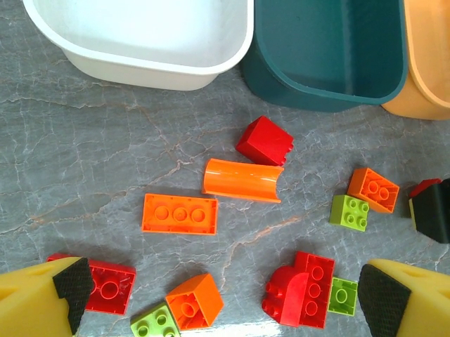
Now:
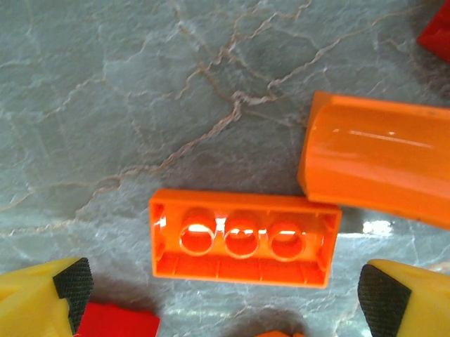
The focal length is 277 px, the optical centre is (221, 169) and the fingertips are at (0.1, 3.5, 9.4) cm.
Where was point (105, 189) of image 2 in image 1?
[118, 197]
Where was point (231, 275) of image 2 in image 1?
[175, 233]
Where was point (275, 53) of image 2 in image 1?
[192, 148]
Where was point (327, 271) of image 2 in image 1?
[215, 227]
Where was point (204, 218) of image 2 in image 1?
[165, 206]
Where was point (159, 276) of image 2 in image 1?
[144, 231]
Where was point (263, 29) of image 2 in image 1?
[188, 140]
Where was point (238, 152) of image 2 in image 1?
[178, 182]
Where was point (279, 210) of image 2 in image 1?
[195, 201]
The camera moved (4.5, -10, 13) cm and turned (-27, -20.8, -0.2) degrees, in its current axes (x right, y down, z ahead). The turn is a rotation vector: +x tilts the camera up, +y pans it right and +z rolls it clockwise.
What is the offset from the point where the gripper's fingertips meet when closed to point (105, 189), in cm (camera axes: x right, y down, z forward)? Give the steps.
Match in image 1: (118, 197)
Lens distortion: small
With the camera's turn undone = (118, 197) rotated by (27, 20.8, 0.2) degrees = (222, 62)
Shift in y = 62 - 189 = -127 px
Pixels from centre = 62 - 169 = -107 px
Depth = (focal length * move down - pixels from centre * move ahead) / shift = (277 * (-10) - (-107) * 13) / (-127) = (-2770 - (-1391)) / (-127) = -1379 / (-127) = 10.9 cm
Right of the camera = (x - centre x) * depth / focal length = (105 - 221) * 10.9 / 277 = -4.6 cm
Down from the camera = (y - centre y) * depth / focal length = (189 - 169) * 10.9 / 277 = 0.8 cm
Offset = (right, down, depth) - fingertips = (-4.6, 0.8, 10.9) - (0.1, 3.5, 9.4) = (-4.7, -2.7, 1.5) cm
Would closing now pinch that exact spot? no
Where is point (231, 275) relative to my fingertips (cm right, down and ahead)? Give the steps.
Match in image 1: (175, 233)
Lens distortion: small
With the camera's turn undone = (175, 233) rotated by (27, 20.8, 0.2) degrees = (279, 98)
Shift in y = 98 - 275 = -177 px
Pixels from centre = 98 - 169 = -71 px
Depth = (focal length * move down - pixels from centre * move ahead) / shift = (277 * (-10) - (-71) * 13) / (-177) = (-2770 - (-923)) / (-177) = -1847 / (-177) = 10.4 cm
Right of the camera = (x - centre x) * depth / focal length = (231 - 221) * 10.4 / 277 = 0.4 cm
Down from the camera = (y - centre y) * depth / focal length = (275 - 169) * 10.4 / 277 = 4.0 cm
Offset = (right, down, depth) - fingertips = (0.4, 4.0, 10.4) - (0.1, 3.5, 9.4) = (0.3, 0.5, 1.0) cm
Would closing now pinch that exact spot? maybe
